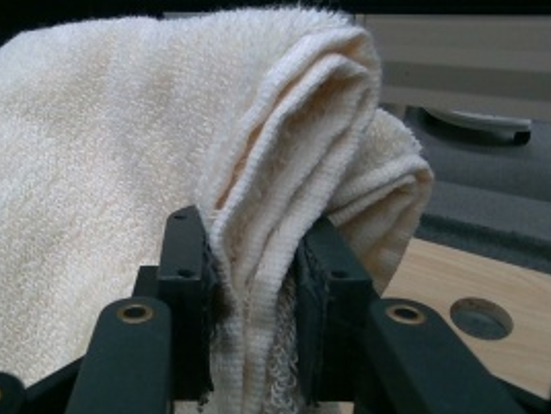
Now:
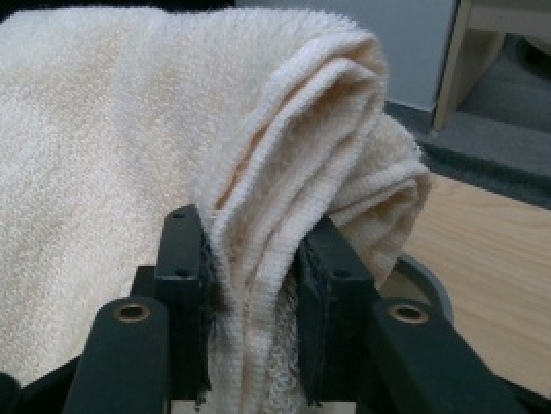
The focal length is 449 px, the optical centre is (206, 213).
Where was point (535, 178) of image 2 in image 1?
[431, 218]
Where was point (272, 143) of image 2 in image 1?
moved
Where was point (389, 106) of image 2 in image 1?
hidden
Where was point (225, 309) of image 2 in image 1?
moved
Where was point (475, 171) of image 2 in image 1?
hidden
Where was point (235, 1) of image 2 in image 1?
hidden
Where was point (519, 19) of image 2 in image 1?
[399, 93]
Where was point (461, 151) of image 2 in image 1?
hidden
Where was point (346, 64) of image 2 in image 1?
moved
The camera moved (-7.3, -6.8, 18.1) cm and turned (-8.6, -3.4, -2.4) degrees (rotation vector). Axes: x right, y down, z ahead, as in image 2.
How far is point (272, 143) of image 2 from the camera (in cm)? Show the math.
Same point in image 1: it moved, so can't triangulate
Depth by eye ~ 9.0 cm
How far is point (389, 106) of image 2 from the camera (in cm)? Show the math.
Same point in image 1: hidden, so can't triangulate
Depth by eye ~ 138.9 cm
